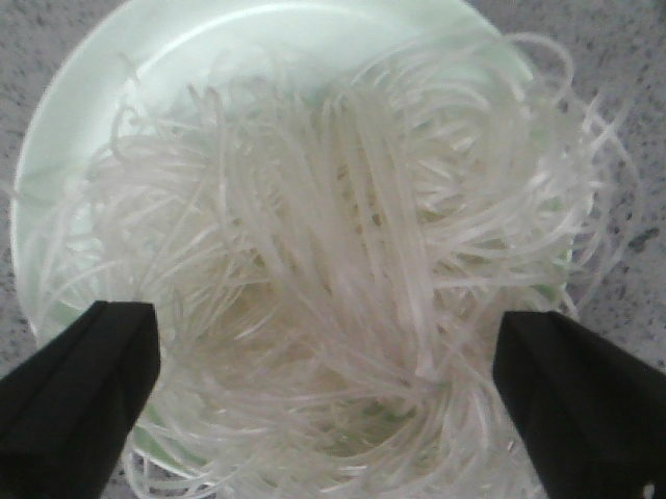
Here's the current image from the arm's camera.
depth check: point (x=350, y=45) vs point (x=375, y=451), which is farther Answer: Point (x=350, y=45)
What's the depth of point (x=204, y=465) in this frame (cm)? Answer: 16.9 centimeters
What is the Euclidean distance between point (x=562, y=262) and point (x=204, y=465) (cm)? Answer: 13.8 centimeters
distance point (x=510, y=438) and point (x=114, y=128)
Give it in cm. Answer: 17.1 centimeters
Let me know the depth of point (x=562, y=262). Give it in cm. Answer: 17.5 centimeters
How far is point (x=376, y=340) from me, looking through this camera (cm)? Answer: 16.6 centimeters
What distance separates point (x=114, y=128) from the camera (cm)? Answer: 18.6 centimeters
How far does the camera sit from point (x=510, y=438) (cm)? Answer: 16.2 centimeters
